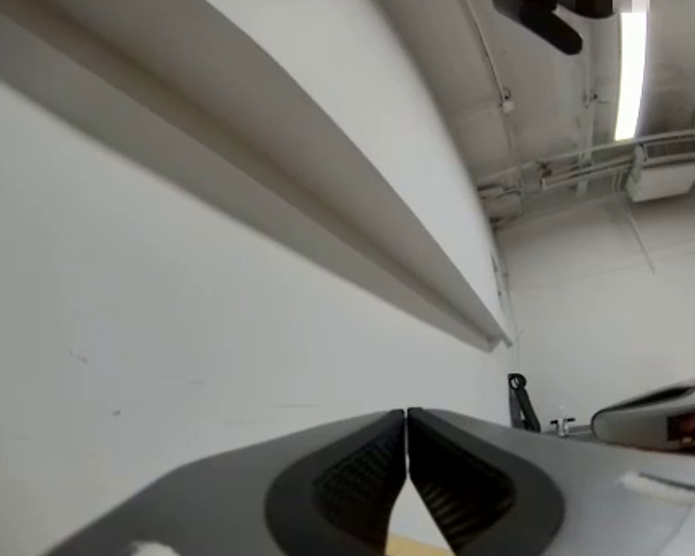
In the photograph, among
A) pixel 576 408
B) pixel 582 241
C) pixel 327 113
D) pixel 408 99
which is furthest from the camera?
pixel 582 241

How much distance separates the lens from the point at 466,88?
1.461 metres

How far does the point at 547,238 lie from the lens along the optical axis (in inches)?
94.50

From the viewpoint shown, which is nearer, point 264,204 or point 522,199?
point 264,204

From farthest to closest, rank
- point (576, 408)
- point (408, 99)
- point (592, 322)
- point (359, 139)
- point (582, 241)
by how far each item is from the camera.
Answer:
point (582, 241) → point (592, 322) → point (576, 408) → point (408, 99) → point (359, 139)

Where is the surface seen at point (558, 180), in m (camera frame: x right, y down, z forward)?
(2.278, -1.155, 1.981)

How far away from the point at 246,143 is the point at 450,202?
824 mm

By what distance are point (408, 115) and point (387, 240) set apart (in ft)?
1.653

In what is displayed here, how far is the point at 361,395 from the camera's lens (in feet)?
1.731

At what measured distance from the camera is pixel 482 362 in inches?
59.62

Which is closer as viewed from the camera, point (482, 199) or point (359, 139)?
point (359, 139)

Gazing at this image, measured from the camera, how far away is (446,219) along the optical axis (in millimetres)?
849

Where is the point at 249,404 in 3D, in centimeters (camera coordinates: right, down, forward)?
(-15.3, 18.7, 33.8)

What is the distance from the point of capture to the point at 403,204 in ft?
1.790

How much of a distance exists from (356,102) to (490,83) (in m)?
1.725

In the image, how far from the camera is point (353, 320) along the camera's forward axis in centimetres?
57.6

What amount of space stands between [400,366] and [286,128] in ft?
2.159

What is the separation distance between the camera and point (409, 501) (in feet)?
1.688

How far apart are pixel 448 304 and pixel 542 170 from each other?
6.124 ft

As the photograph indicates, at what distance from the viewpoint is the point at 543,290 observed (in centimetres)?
226.1

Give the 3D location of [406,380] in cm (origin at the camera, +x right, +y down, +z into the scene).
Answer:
(17.5, 31.8, 69.3)

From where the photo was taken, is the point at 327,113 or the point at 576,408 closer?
the point at 327,113

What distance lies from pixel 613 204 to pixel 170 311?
155.81 inches
